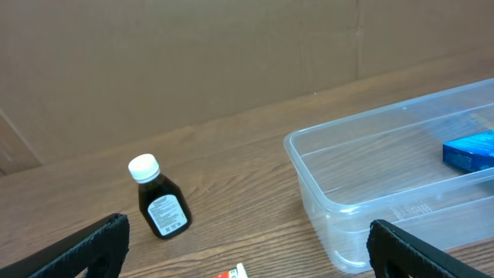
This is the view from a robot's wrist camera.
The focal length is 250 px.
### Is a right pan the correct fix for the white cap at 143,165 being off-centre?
No

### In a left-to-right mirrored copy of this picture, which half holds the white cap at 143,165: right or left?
Right

